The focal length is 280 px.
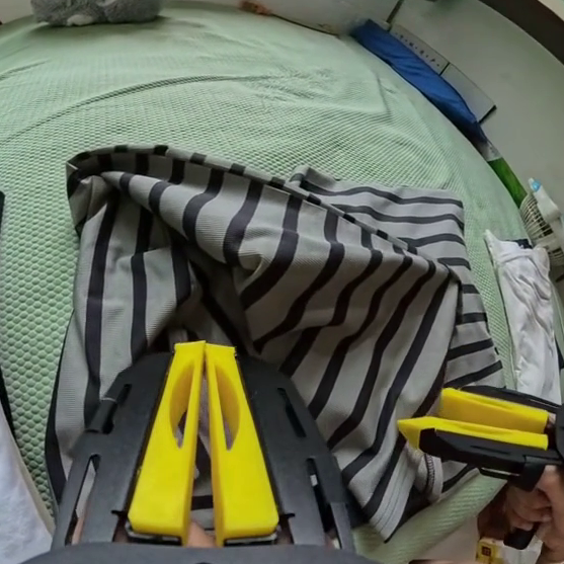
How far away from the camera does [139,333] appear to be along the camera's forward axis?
203mm

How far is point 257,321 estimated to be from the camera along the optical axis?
247mm

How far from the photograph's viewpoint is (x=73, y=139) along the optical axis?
12.06 inches

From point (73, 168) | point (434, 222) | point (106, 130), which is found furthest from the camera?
point (434, 222)

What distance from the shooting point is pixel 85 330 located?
19.1 cm

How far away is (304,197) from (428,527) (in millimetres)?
430

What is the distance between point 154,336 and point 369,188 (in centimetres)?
36.7

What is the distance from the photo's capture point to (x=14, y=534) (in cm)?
6.8

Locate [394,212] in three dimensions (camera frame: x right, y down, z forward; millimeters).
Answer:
(174, -112, 436)

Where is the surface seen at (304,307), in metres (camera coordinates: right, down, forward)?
(0.020, 0.022, 0.256)

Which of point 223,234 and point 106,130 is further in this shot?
point 106,130

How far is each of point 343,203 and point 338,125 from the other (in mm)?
259

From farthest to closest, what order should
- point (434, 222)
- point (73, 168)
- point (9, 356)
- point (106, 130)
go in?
point (434, 222) > point (106, 130) > point (73, 168) > point (9, 356)

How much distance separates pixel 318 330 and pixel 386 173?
1.290 feet

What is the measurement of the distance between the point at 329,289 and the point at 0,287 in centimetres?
31.7

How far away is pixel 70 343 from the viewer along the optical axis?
0.615 ft

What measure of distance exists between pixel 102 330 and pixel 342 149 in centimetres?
49.6

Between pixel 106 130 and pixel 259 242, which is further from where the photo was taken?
pixel 106 130

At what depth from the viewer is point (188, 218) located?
240 millimetres

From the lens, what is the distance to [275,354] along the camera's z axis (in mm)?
256

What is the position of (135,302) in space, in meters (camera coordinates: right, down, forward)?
(-0.124, 0.013, 0.221)

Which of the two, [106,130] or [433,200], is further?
[433,200]

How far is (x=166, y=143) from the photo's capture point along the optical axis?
0.357 m
